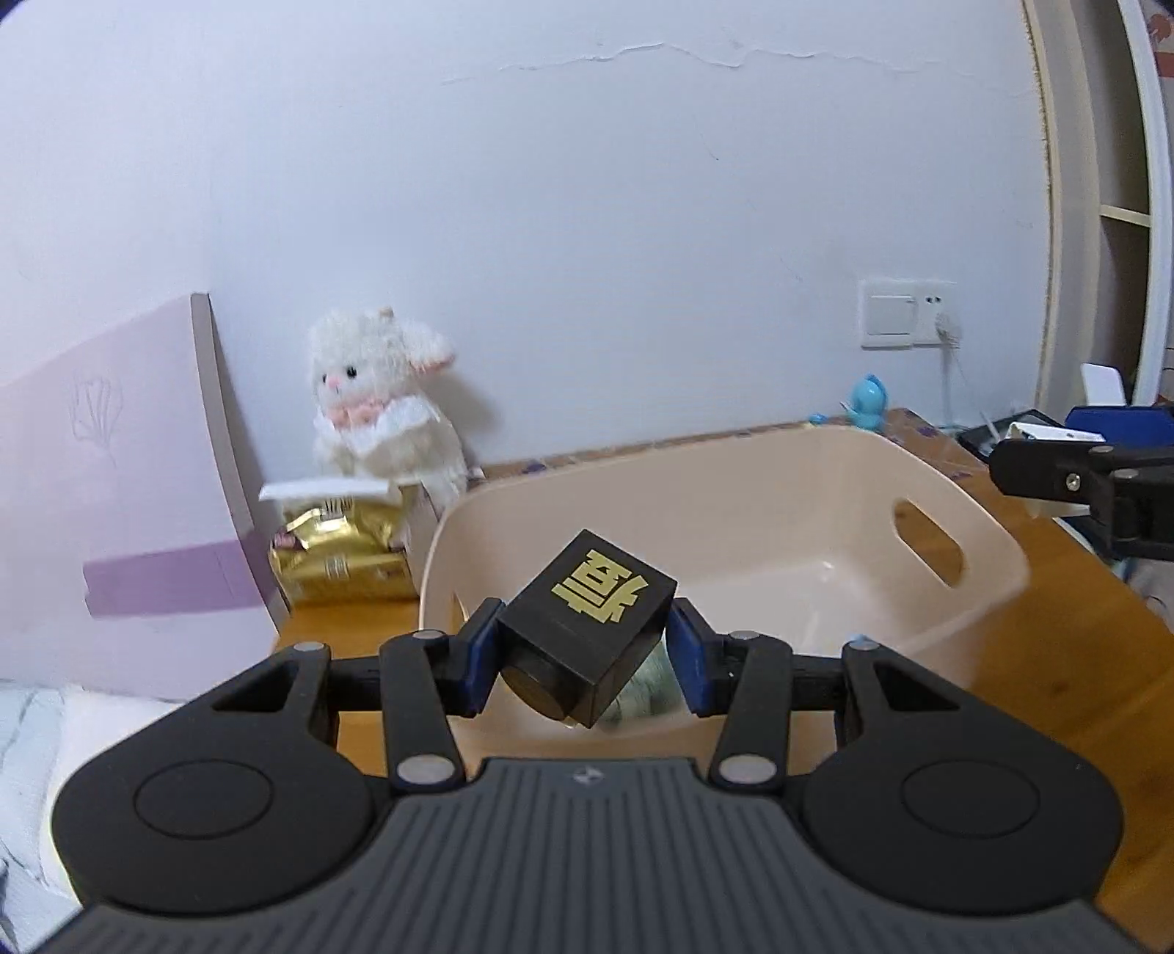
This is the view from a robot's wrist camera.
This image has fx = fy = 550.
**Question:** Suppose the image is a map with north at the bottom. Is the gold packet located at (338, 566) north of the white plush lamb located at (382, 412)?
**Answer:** Yes.

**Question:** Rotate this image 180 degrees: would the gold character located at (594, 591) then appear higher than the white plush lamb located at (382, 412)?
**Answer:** Yes.

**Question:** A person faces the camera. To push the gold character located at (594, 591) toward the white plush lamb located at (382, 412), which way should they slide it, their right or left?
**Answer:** Right.

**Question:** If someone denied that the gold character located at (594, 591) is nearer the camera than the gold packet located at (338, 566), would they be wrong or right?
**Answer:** Wrong.

